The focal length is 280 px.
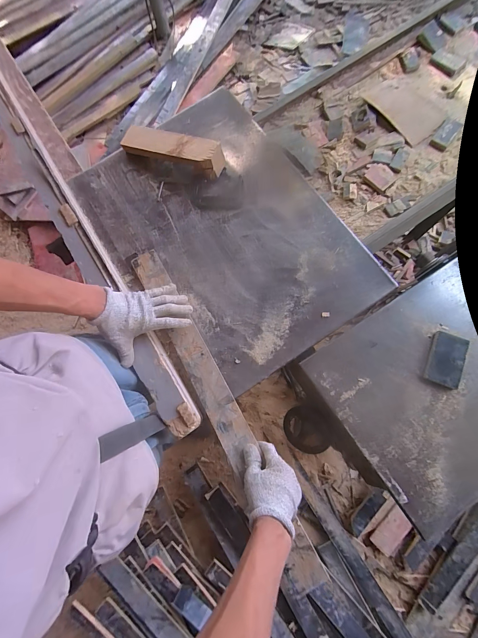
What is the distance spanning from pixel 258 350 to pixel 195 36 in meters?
2.310

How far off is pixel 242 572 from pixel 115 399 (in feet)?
0.940

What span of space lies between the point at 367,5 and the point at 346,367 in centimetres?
227.1

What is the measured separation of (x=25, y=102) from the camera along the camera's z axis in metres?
0.873

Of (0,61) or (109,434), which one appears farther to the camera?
(0,61)

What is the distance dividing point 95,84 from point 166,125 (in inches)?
59.81

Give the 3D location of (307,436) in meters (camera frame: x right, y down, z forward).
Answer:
(0.171, 0.293, 0.700)

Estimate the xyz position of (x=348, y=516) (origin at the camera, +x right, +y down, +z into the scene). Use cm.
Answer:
(43.6, 79.0, 112.3)

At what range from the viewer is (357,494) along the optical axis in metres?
1.142

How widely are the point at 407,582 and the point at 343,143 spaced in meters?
1.561

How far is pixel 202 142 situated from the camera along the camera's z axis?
70.2 cm

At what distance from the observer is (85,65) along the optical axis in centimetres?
181.8

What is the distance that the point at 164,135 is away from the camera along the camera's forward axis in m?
0.729

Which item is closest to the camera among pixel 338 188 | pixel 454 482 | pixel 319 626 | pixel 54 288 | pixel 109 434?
pixel 109 434

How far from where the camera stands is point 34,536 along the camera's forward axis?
0.238 m

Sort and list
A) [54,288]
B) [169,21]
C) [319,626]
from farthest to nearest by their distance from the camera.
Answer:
[169,21] → [319,626] → [54,288]

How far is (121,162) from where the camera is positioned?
0.791 meters

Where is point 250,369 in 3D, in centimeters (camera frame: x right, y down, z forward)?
(2.4, 11.0, 60.9)

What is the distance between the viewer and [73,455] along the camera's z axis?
296 mm

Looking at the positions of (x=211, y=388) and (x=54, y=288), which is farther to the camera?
(x=211, y=388)

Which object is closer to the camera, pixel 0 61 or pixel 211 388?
pixel 211 388

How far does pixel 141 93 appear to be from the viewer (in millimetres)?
1725

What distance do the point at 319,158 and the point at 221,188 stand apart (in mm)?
294
